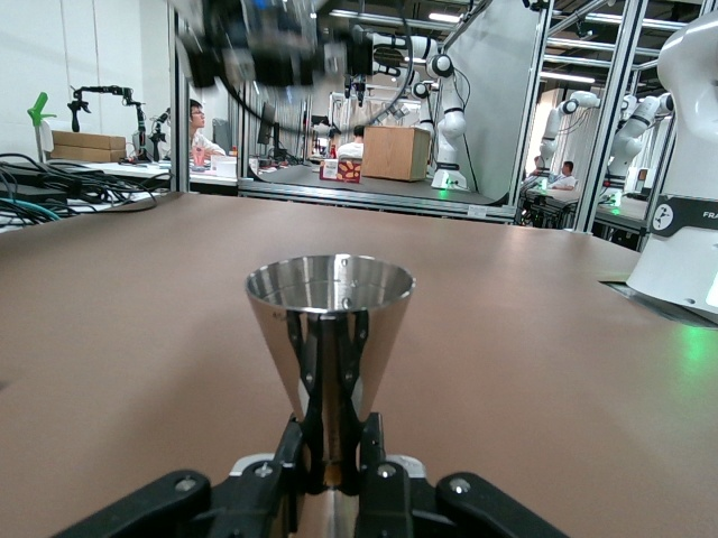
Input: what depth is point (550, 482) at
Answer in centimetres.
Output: Approximately 24.1 cm.
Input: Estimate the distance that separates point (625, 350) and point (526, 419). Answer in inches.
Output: Approximately 8.1 in.
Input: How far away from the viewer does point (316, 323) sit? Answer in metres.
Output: Approximately 0.098 m.
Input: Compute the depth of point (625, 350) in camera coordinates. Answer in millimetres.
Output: Approximately 437 mm.
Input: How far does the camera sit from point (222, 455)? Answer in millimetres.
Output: Approximately 236 mm.
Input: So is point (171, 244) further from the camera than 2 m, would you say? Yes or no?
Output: No.
